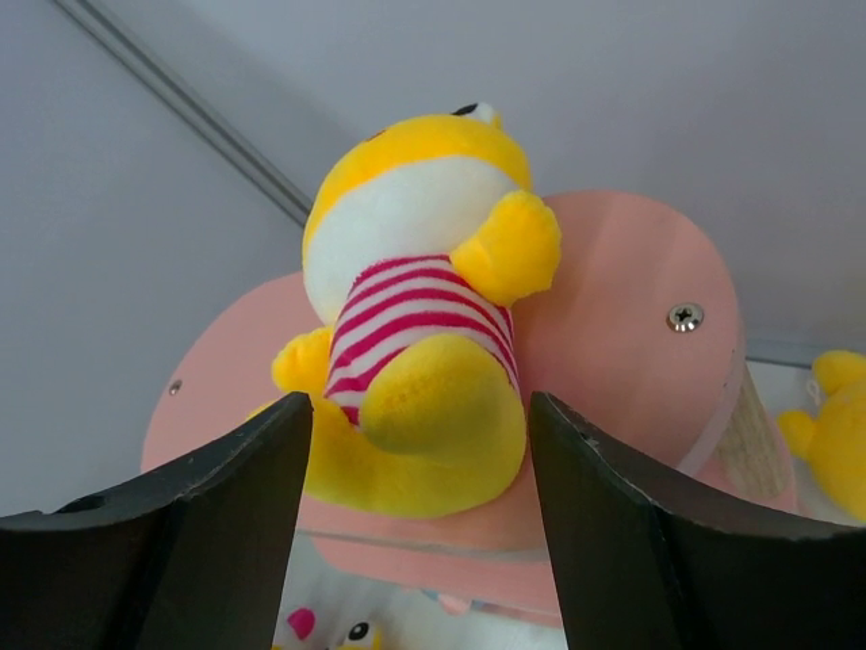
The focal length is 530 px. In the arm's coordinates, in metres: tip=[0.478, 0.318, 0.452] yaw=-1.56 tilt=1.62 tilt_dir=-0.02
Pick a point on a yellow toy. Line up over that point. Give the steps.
Yellow toy: at (407, 312)
Where the gripper would land: (419, 401)
Gap right in the image ≈ 0.001 m
Gap up in the image ≈ 0.027 m
Image right, in the arm's axes = (cos(yaw), sin(yaw)) = (cos(-1.56), sin(-1.56)) = (0.011, -1.000)
Image up, in the arm's axes = (-sin(yaw), cos(yaw)) = (1.000, 0.011)
Move = gap right × image right + gap up × image up = 0.001 × (0.011, -1.000) + 0.027 × (1.000, 0.011) = (0.027, -0.001) m
Goal = tip + move = (0.478, 0.318) + (0.027, -0.001) = (0.505, 0.317) m
Distance to move = √(0.027² + (-0.001)²) = 0.027 m
Lined up already (within 0.02 m)? 0.027 ≥ 0.02, so no
